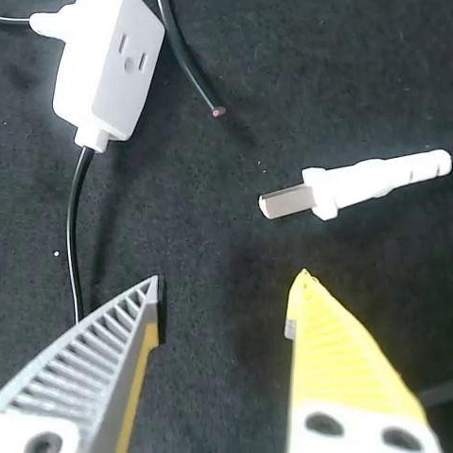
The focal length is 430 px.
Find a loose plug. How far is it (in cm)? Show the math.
Pixel: (355, 184)
Edge pixels: (259, 202), (443, 176)
Span in pixels = √((443 − 259)² + (202 − 176)²) = 186 px
Actual span ≈ 5.6 cm
Depth = focal length × actual span / span in pixels = 430 × 5.6 / 186 = 12.9 cm
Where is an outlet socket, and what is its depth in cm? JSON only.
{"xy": [103, 64], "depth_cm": 14.8}
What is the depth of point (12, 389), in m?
0.084
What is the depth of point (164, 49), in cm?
17.2
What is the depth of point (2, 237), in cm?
18.7
